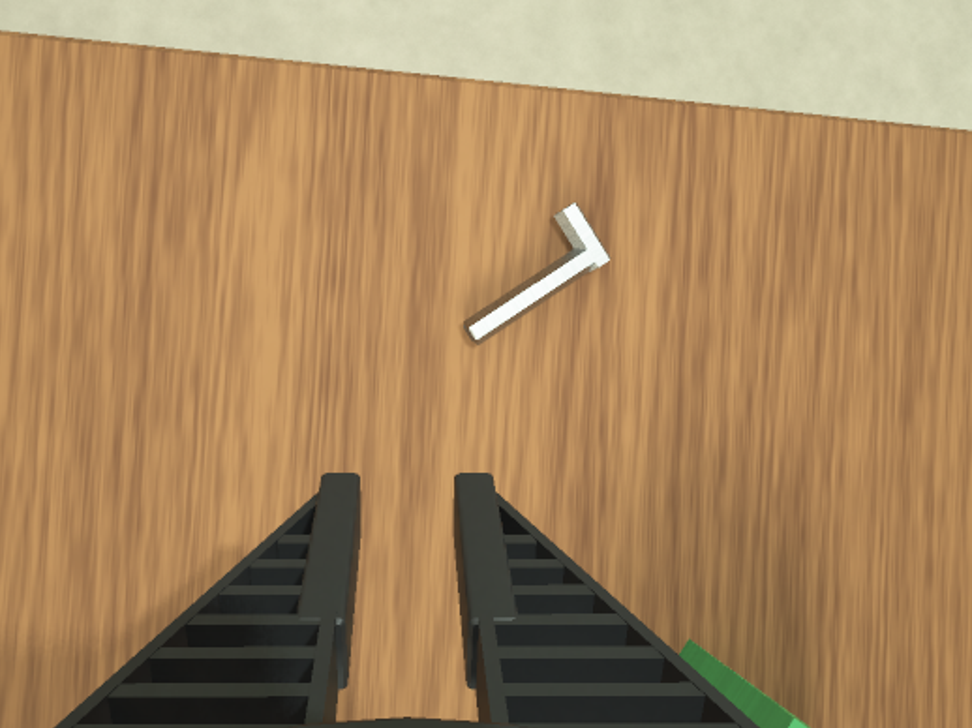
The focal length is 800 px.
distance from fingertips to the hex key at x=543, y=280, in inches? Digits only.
4.4
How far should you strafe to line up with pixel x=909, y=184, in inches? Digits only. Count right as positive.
6.1
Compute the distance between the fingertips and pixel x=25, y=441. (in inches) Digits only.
5.1
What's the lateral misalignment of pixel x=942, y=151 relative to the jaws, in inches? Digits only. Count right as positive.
6.6
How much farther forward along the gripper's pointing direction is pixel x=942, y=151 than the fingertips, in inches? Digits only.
5.7
